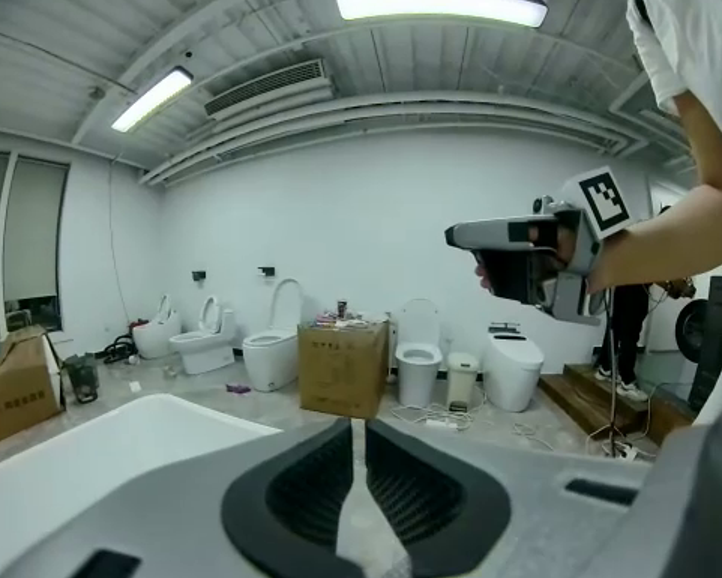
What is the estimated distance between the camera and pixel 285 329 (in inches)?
84.16

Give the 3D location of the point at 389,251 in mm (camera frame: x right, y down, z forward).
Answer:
(276, -368, 2202)

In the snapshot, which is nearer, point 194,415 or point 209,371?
point 194,415

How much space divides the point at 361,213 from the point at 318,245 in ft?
1.76

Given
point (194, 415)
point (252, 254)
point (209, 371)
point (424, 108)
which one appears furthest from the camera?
point (252, 254)

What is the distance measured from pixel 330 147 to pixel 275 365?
2282 mm

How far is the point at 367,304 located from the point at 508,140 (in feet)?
7.47

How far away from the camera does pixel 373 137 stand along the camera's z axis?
2.21 metres

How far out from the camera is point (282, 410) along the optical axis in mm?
1487

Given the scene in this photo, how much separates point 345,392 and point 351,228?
155.1 cm

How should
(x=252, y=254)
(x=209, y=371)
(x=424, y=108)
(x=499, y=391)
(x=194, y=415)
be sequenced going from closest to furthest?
(x=194, y=415)
(x=499, y=391)
(x=424, y=108)
(x=209, y=371)
(x=252, y=254)

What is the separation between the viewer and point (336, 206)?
7.528 feet

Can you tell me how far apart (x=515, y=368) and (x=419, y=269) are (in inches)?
47.32

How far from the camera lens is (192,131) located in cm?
217.7

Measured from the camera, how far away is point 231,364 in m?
2.33

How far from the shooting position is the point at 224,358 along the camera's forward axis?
2.26 meters

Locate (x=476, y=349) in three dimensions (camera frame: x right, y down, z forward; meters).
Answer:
(1.144, 0.576, 2.047)

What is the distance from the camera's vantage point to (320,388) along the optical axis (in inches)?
58.16

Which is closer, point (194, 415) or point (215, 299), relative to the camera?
point (194, 415)

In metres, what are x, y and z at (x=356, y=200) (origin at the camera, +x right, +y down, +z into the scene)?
(-0.045, -0.901, 2.254)

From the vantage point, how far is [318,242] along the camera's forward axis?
2341mm

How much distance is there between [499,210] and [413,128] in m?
1.17
